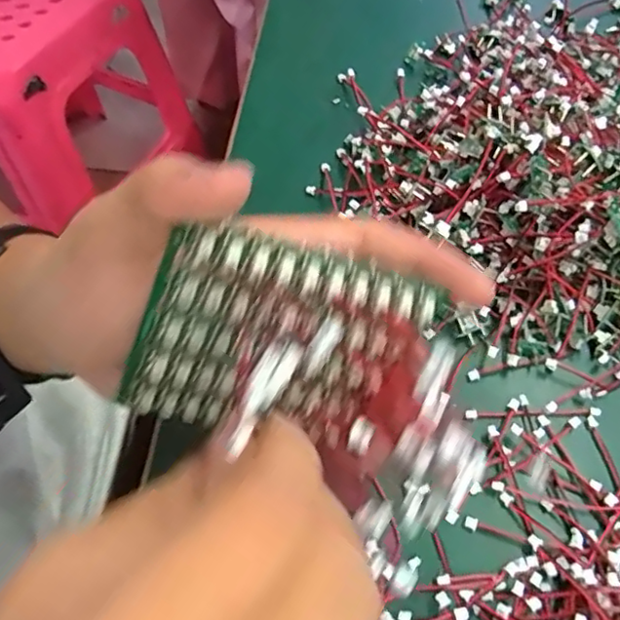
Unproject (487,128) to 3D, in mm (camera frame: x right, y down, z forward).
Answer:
(85, -87, 270)

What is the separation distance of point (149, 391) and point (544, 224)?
185mm

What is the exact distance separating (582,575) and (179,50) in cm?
112.7

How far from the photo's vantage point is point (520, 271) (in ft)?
0.910

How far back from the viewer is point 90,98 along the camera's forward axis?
130.4cm

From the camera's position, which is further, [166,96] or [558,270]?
[166,96]

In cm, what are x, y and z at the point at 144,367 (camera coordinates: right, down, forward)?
(-5.2, 1.7, 19.7)

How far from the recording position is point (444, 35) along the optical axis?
0.363 metres

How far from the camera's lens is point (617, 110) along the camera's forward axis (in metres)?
0.295

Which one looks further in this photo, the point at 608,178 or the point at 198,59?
the point at 198,59

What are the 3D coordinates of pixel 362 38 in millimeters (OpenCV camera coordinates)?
(36, -185, 385)

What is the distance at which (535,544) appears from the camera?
0.232 metres

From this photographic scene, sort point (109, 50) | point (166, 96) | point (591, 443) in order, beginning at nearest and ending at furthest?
point (591, 443) < point (109, 50) < point (166, 96)

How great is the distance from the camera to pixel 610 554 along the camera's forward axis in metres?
0.227

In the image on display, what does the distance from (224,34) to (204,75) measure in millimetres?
95

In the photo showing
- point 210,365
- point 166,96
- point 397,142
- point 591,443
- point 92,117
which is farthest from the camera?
point 92,117

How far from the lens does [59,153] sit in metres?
0.832

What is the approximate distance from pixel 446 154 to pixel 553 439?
14.4 cm

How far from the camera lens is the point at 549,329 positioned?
0.269 meters

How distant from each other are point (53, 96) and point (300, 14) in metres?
0.542

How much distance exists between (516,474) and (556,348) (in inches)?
2.43

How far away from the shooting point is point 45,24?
805mm

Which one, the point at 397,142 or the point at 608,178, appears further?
the point at 397,142
